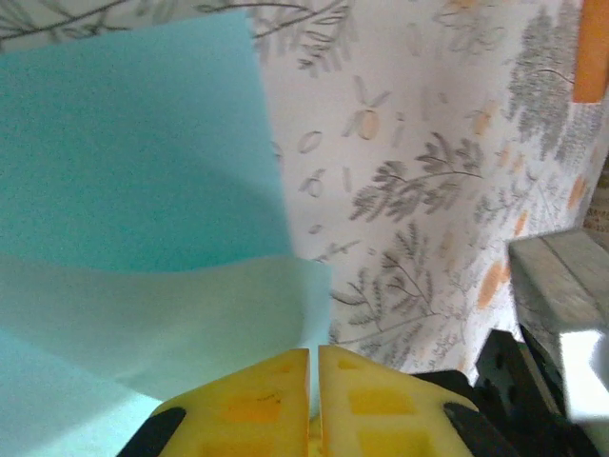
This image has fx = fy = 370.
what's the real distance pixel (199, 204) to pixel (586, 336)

9.4 centimeters

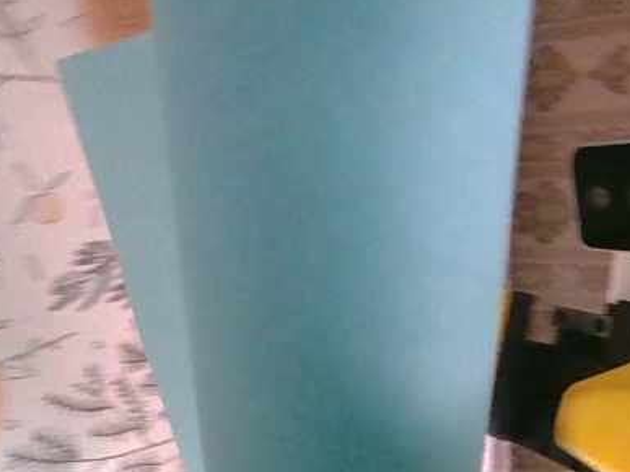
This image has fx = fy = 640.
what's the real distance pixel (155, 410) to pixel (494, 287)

21.3 centimeters

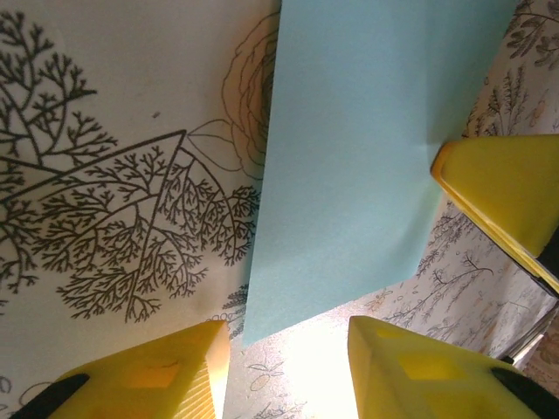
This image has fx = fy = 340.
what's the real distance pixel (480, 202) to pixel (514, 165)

1.4 centimeters

